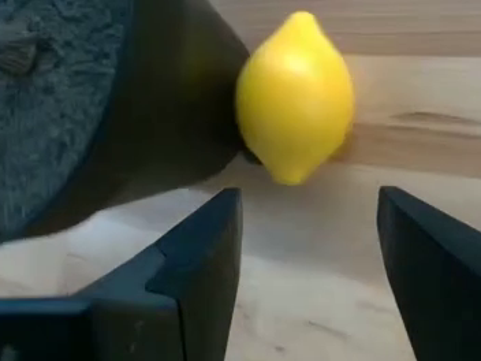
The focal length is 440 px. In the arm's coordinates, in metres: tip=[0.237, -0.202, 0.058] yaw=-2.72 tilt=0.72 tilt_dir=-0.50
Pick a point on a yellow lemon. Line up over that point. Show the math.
Yellow lemon: at (294, 116)
Going straight down, the gripper lands at: (387, 208)
Error right in the picture ≈ -0.021 m
Error up in the picture ≈ 0.030 m
Picture right, in the arm's axes = (cos(yaw), sin(yaw)) = (cos(-2.72), sin(-2.72)) = (-0.912, -0.409)
Picture up, in the arm's axes = (-sin(yaw), cos(yaw)) = (0.409, -0.912)
Move = error right × picture right + error up × picture up = -0.021 × (-0.912, -0.409) + 0.030 × (0.409, -0.912) = (0.031, -0.019) m
Target = tip + move = (0.237, -0.202) + (0.031, -0.019) = (0.268, -0.221) m
Distance to move = √(0.031² + (-0.019)²) = 0.036 m
Lined up to begin with (within 0.02 m)? 0.036 ≥ 0.02, so no
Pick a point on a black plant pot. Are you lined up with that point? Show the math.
Black plant pot: at (33, 74)
Going straight down, the gripper lands at: (387, 208)
Error right in the picture ≈ -0.089 m
Error up in the picture ≈ 0.042 m
Picture right, in the arm's axes = (cos(yaw), sin(yaw)) = (cos(-2.72), sin(-2.72)) = (-0.912, -0.409)
Picture up, in the arm's axes = (-sin(yaw), cos(yaw)) = (0.409, -0.912)
Move = error right × picture right + error up × picture up = -0.089 × (-0.912, -0.409) + 0.042 × (0.409, -0.912) = (0.098, -0.002) m
Target = tip + move = (0.237, -0.202) + (0.098, -0.002) = (0.335, -0.204) m
Distance to move = √(0.098² + (-0.002)²) = 0.098 m
Lined up (within 0.02 m)? 0.098 ≥ 0.02, so no
